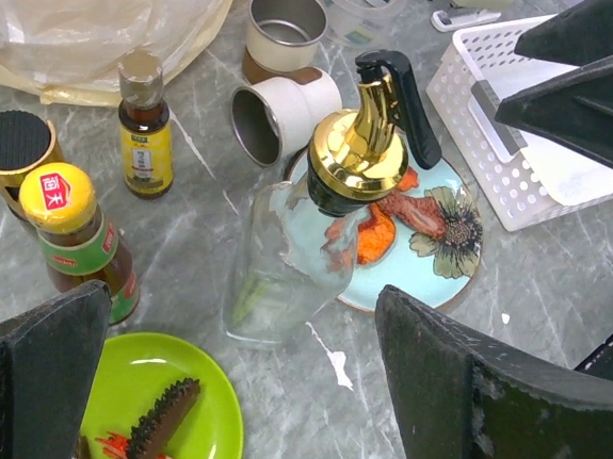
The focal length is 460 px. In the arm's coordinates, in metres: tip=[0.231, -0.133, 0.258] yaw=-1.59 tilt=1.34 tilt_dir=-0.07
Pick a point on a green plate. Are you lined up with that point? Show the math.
Green plate: pixel (203, 404)
Where the gripper would land, going straight down: (198, 383)
Error right in the picture ~ 0.005 m
Error up in the picture ~ -0.014 m
Picture right, in the arm's axes = (cos(yaw), sin(yaw)) = (cos(-1.59), sin(-1.59)) = (-0.019, -1.000)
Picture up, in the arm's axes = (-sin(yaw), cos(yaw)) = (1.000, -0.019)
Move = error right * picture right + error up * picture up = 0.005 * (-0.019, -1.000) + (-0.014) * (1.000, -0.019) = (-0.014, -0.005) m
Goal = tip + move = (0.231, -0.133) + (-0.014, -0.005) = (0.217, -0.138) m
Length of the move = sqrt((-0.014)**2 + (-0.005)**2) = 0.015 m
Lined up (within 0.02 m)? 0.015 < 0.02, so yes
